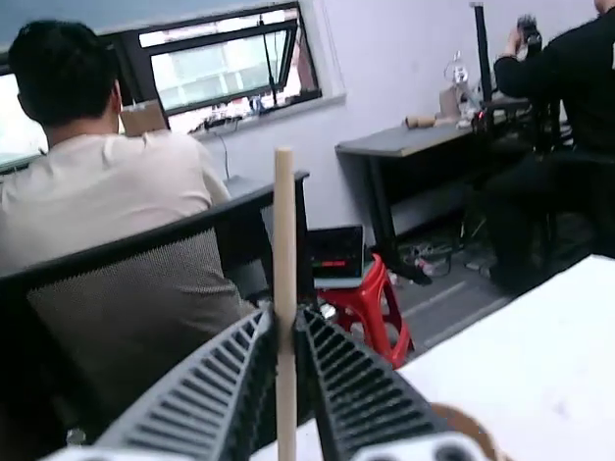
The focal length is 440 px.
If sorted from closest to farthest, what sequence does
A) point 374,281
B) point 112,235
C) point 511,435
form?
1. point 511,435
2. point 112,235
3. point 374,281

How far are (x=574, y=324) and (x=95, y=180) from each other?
665mm

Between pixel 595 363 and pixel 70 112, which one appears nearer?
pixel 595 363

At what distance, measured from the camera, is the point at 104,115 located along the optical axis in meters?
0.731

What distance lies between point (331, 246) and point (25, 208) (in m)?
0.704

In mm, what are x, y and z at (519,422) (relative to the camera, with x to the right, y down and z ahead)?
(194, 176, 417)

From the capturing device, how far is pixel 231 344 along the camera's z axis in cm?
10.5

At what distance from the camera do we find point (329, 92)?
2.013 meters

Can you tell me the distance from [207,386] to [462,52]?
242.8 cm

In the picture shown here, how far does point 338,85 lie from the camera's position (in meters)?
2.006

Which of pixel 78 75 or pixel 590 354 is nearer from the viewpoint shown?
pixel 590 354

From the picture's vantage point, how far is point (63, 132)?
70.9 cm

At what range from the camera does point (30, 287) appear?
591 millimetres

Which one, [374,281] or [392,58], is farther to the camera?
[392,58]

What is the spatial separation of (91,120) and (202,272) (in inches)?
12.31

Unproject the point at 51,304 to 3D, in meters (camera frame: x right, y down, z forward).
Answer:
(-0.347, 0.100, 0.601)

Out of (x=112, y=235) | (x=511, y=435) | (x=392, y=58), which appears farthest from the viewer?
(x=392, y=58)

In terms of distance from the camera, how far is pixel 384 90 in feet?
6.882

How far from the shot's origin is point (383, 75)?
6.857 feet

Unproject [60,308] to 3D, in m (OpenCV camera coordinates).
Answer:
(-0.338, 0.107, 0.606)

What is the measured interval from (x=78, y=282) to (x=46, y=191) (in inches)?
6.26

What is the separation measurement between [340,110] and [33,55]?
1503mm

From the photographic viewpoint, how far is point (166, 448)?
78mm
